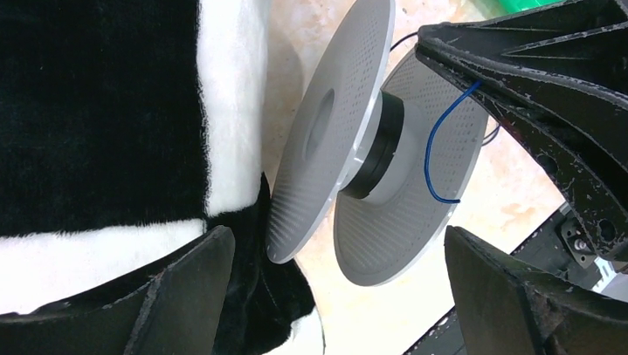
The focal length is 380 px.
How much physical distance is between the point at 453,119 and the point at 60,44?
195mm

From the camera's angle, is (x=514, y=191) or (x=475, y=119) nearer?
(x=475, y=119)

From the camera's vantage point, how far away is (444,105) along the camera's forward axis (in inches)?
9.37

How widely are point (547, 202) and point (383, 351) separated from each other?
10.68 inches

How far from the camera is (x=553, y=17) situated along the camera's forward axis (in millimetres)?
157

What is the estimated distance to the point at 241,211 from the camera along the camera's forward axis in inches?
8.94

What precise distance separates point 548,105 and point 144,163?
17.3 cm

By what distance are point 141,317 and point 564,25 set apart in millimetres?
191

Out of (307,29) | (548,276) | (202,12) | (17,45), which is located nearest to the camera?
(548,276)

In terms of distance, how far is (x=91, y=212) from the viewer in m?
0.17

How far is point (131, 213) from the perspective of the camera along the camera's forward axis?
0.588 feet

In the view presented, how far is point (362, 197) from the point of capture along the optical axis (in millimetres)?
260

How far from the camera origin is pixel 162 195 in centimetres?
18.6

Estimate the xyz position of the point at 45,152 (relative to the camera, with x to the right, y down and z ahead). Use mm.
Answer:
(-109, -10, 160)

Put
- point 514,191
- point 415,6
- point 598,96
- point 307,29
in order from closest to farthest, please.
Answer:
point 598,96, point 307,29, point 415,6, point 514,191

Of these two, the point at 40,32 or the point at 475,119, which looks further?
the point at 475,119

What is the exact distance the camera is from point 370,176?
0.807 feet

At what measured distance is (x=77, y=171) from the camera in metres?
0.17

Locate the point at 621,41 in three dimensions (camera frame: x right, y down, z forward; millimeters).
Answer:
(120, -53, 139)

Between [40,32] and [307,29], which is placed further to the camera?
[307,29]

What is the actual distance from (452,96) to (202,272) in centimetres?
18.8

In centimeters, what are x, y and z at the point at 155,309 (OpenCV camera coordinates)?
(-3.6, 3.0, 8.8)

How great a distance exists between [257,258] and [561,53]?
22.3cm
